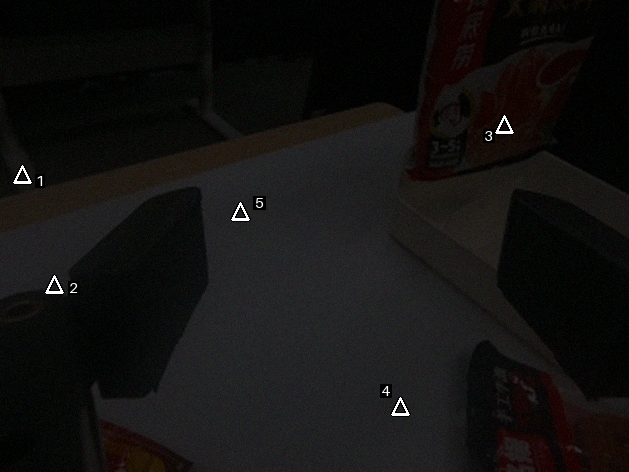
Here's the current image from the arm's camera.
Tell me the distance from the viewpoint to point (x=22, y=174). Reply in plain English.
I'd estimate 143.7 cm.

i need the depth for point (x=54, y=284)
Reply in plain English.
I'd estimate 32.2 cm.

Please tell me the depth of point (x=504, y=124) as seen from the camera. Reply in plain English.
It's roughly 36.0 cm from the lens.

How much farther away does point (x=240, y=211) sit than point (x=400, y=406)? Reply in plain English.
Around 13.5 cm, I think.

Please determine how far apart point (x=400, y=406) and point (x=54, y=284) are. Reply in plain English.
About 26.6 cm, straight-line.

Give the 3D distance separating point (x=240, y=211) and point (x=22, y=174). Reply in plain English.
Straight line: 136.9 cm.

